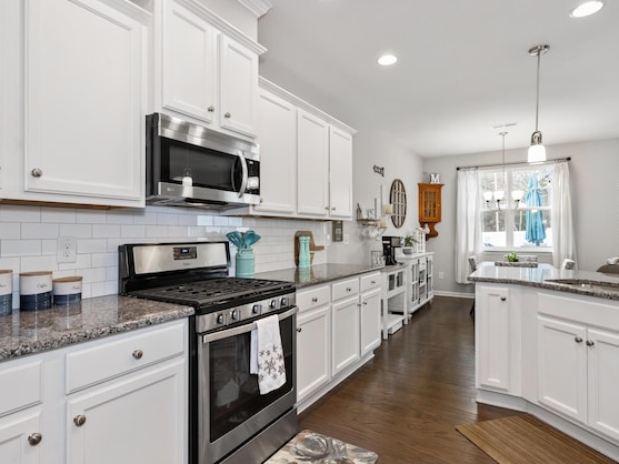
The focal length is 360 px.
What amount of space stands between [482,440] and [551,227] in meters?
5.25

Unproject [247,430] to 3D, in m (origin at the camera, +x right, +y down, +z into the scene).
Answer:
(-0.32, 1.03, 1.86)

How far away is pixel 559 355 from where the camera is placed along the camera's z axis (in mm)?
2229

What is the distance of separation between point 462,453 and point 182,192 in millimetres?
2152

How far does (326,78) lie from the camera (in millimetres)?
3480

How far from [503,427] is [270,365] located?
1618 millimetres

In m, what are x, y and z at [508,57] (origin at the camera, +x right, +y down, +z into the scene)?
(1.71, -1.50, 3.04)

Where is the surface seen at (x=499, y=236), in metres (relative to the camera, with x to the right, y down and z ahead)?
(3.57, 0.10, 6.65)

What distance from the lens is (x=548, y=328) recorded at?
2.31 meters

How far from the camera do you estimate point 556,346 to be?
225cm

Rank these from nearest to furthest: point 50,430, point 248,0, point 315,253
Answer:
point 50,430
point 248,0
point 315,253

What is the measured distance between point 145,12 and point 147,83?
33 cm

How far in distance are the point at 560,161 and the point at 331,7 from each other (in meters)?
5.48

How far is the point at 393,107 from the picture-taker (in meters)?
4.31

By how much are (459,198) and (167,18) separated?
618 cm

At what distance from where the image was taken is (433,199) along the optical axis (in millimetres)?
6978

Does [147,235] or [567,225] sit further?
[567,225]

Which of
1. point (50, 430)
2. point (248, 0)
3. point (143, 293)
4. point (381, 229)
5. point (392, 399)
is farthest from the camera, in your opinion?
point (381, 229)

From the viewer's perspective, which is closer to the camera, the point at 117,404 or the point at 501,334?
the point at 117,404

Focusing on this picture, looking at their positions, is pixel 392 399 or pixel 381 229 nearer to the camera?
pixel 392 399

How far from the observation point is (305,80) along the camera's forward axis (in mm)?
3523

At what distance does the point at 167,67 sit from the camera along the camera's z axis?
182 cm

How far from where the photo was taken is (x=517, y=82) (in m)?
3.55
